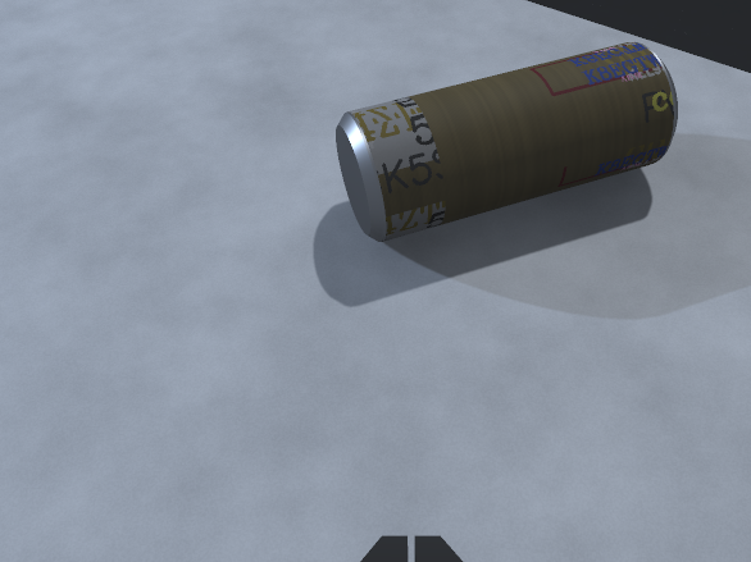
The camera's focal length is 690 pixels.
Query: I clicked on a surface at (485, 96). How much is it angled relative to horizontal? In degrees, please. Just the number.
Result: 5
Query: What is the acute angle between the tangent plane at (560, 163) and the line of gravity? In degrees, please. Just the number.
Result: 9
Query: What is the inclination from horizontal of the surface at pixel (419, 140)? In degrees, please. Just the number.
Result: 30
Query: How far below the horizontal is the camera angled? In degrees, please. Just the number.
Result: 50
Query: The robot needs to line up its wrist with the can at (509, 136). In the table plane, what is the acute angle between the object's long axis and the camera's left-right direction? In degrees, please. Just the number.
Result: 19
